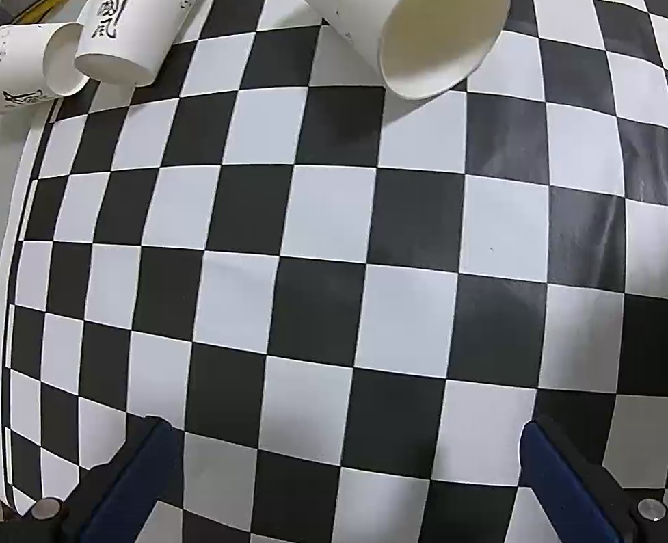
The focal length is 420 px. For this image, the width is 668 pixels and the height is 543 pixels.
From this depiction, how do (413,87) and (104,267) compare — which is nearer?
(413,87)

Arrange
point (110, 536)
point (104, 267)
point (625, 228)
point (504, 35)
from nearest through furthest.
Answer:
point (110, 536)
point (625, 228)
point (504, 35)
point (104, 267)

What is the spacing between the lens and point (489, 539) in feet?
0.475

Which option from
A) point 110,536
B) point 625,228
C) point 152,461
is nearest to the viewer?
point 110,536

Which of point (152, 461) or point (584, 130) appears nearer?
point (152, 461)

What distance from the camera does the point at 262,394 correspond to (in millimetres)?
176

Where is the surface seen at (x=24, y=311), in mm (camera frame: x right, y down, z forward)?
(-201, 23, 219)

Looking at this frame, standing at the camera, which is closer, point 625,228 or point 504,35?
point 625,228

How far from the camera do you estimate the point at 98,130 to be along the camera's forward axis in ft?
0.737

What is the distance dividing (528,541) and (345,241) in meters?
0.156

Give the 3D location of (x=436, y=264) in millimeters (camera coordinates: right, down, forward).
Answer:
(42, -3, 169)

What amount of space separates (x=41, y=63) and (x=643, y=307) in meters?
0.353

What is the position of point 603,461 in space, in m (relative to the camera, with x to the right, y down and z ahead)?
(0.116, 0.080, 0.140)

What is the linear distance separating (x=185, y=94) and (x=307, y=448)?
0.641 feet

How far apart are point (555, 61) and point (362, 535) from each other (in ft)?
0.797

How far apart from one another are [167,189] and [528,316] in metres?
0.182

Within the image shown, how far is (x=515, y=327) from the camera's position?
15.8 centimetres

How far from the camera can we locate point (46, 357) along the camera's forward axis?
20.9 cm

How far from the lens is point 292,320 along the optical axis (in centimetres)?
17.9

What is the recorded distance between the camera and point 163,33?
19.4 centimetres

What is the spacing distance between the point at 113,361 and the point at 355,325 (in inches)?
5.11

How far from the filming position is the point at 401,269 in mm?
172

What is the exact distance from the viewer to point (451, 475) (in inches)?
6.06
